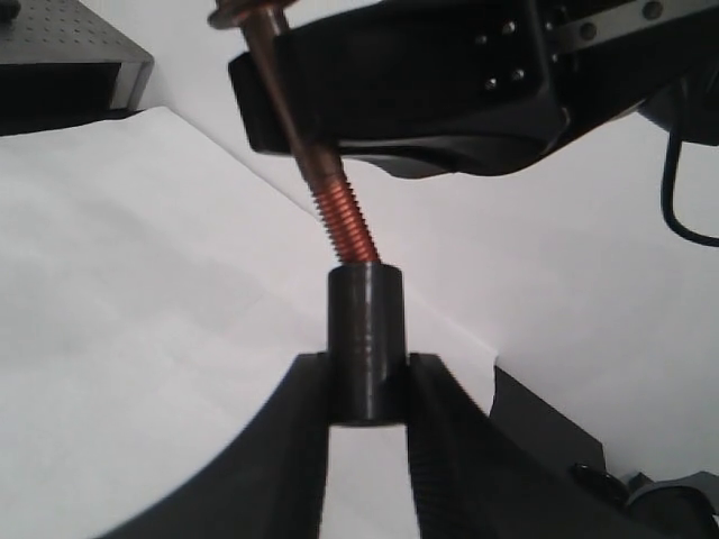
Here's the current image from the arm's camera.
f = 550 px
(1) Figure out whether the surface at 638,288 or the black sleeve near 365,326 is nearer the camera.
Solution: The black sleeve near 365,326 is in front.
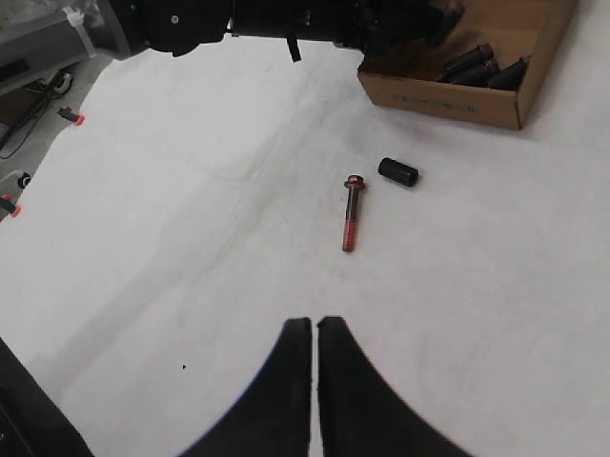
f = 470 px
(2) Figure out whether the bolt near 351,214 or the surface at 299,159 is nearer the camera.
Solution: The bolt near 351,214 is in front.
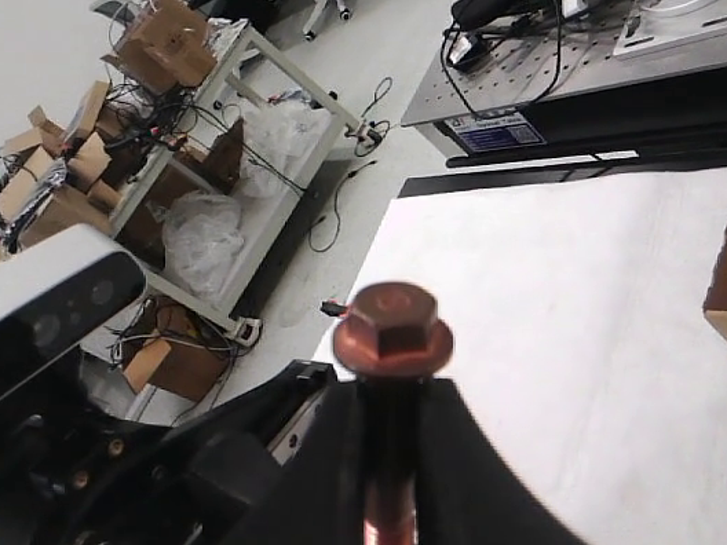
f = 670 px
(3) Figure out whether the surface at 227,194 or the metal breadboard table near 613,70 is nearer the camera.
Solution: The metal breadboard table near 613,70 is in front.
